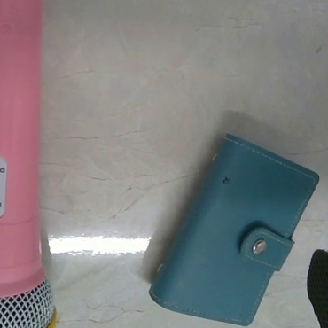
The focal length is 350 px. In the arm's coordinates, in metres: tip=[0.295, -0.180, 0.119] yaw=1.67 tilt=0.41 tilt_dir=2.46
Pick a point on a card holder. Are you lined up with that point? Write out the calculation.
Card holder: pixel (229, 234)
Where the gripper would land: (82, 173)
Error right in the picture: about 0.079 m
Error up in the picture: about -0.037 m
Picture right, in the arm's axes = (cos(yaw), sin(yaw)) = (cos(1.67), sin(1.67)) = (-0.099, 0.995)
Picture up, in the arm's axes = (-sin(yaw), cos(yaw)) = (-0.995, -0.099)
Move = error right * picture right + error up * picture up = 0.079 * (-0.099, 0.995) + (-0.037) * (-0.995, -0.099) = (0.029, 0.082) m
Goal = tip + move = (0.295, -0.180) + (0.029, 0.082) = (0.324, -0.098) m
Length of the move = sqrt(0.029^2 + 0.082^2) = 0.087 m
Lined up (within 0.02 m)? 0.087 >= 0.02, so no
